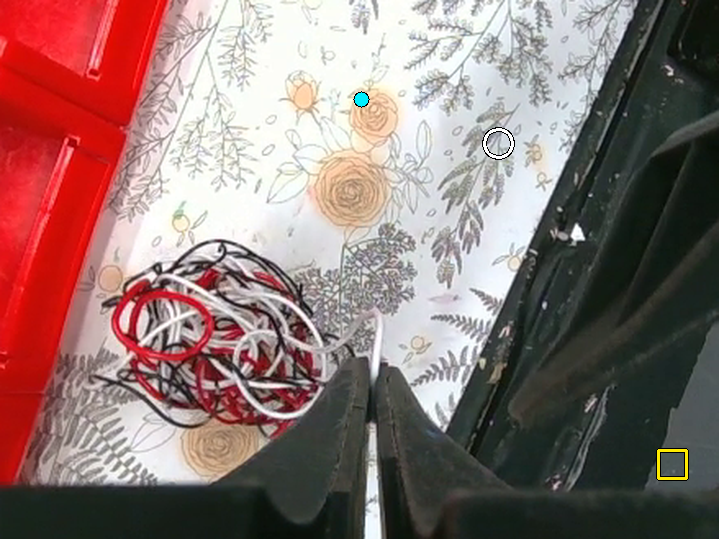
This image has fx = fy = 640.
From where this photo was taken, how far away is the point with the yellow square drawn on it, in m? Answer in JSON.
{"value_m": 0.401}
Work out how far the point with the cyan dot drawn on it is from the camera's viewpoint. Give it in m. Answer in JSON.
{"value_m": 0.343}
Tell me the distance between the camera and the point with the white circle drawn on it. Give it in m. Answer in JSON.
{"value_m": 0.363}
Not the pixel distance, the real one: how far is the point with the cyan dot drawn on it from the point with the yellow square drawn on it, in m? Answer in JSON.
{"value_m": 0.300}
